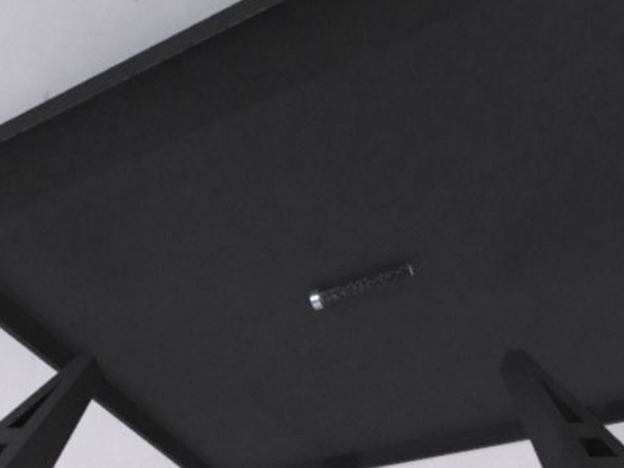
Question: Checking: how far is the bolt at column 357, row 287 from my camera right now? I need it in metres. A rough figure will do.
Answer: About 0.11 meters from the camera.

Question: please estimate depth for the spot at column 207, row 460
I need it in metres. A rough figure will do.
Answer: I'd estimate 0.18 meters.

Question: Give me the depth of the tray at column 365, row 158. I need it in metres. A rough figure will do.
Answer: It's about 0.09 meters away.

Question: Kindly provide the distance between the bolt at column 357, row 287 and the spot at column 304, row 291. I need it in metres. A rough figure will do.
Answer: Just about 0.02 meters.

